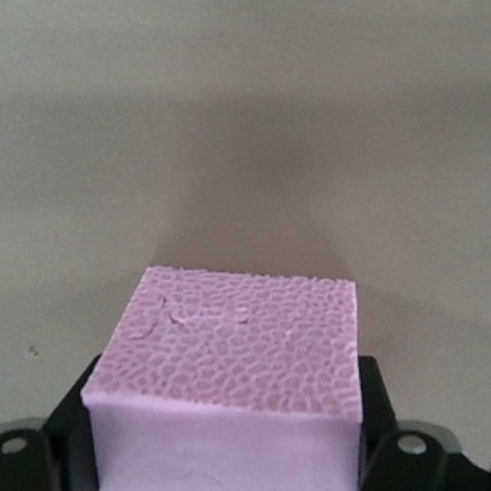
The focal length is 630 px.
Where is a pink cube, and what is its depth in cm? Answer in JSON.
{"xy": [231, 400], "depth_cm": 12.9}
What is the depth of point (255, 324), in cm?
15.3
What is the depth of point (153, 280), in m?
0.17
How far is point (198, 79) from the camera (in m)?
0.16
